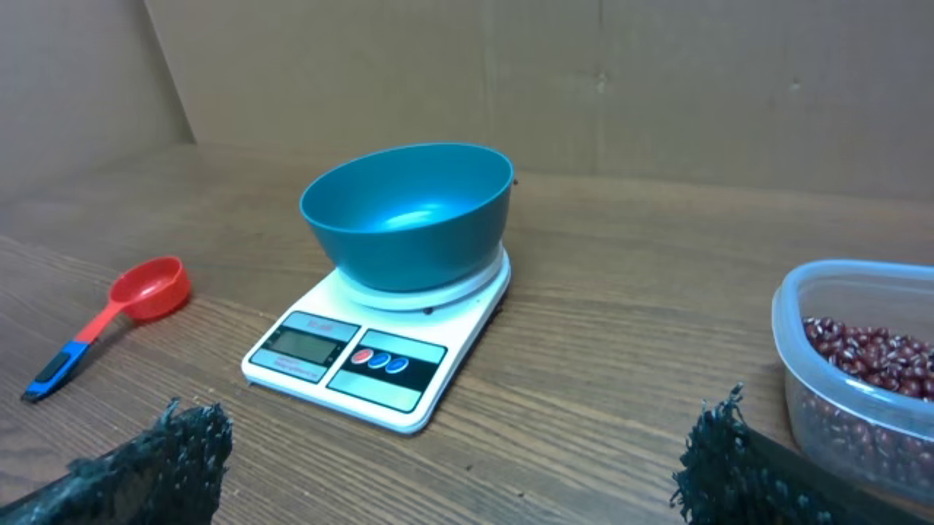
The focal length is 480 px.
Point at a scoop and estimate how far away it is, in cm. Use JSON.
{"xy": [151, 290], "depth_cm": 44.6}
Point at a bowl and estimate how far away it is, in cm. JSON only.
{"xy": [406, 209], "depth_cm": 45.3}
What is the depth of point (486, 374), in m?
0.33
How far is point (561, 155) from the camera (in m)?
0.62
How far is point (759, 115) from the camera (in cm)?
49.9
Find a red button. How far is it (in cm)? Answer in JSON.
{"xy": [365, 355], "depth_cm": 33.1}
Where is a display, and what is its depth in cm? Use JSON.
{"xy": [299, 344], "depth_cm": 35.0}
